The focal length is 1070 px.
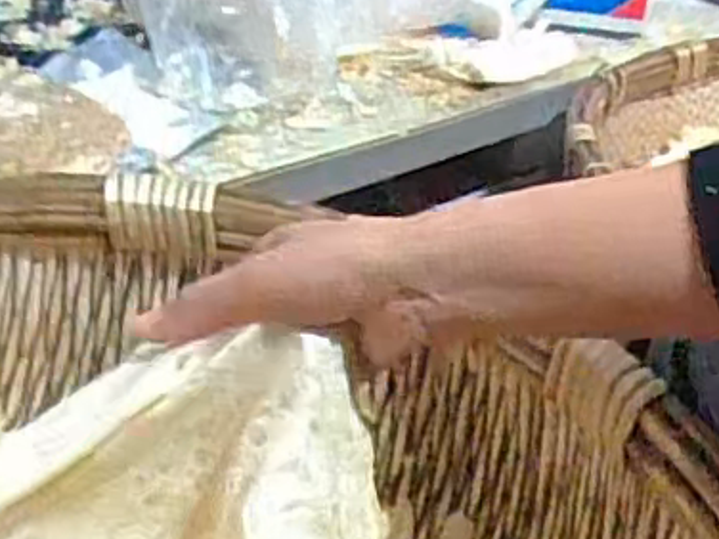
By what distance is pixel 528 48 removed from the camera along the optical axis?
101.6 centimetres

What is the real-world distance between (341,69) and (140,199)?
15.54 inches

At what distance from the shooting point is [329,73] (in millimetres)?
919

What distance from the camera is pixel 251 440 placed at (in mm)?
446

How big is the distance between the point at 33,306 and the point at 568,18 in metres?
0.634

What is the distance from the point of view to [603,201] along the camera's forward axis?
16.68 inches

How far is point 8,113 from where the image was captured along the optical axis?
0.760 metres

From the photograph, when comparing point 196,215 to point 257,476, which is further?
point 196,215

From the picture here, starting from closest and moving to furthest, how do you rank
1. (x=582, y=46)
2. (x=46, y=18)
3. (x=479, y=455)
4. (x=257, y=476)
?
(x=257, y=476)
(x=479, y=455)
(x=46, y=18)
(x=582, y=46)

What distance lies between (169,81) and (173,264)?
0.772ft

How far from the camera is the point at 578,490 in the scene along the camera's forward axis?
1.738 feet

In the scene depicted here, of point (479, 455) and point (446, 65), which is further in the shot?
point (446, 65)

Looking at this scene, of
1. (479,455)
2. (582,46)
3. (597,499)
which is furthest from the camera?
(582,46)

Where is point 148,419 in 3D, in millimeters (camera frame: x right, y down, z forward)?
(-86, 61, 447)

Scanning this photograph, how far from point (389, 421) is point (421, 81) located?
410mm

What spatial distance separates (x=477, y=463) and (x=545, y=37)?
0.581m

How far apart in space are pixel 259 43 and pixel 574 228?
51.4 centimetres

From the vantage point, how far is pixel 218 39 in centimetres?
87.3

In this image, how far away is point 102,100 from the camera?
0.804 metres

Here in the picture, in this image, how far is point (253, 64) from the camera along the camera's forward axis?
859 millimetres

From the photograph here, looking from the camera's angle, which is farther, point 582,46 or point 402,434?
point 582,46

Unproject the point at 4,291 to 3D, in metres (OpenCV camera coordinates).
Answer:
(-0.199, 0.013, 0.627)

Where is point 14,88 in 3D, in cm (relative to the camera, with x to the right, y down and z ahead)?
(-24.3, -12.8, 78.9)
